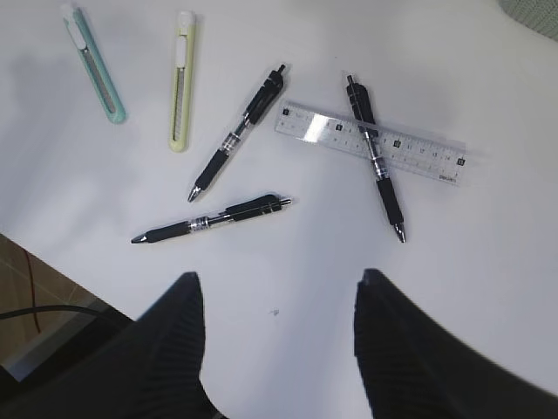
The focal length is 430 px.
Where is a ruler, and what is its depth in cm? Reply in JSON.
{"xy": [437, 159], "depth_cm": 34.6}
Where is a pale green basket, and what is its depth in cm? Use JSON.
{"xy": [537, 15], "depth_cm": 32.0}
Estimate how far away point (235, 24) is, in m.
0.39
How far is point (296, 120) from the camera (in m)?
0.38
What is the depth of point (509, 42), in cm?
35.1
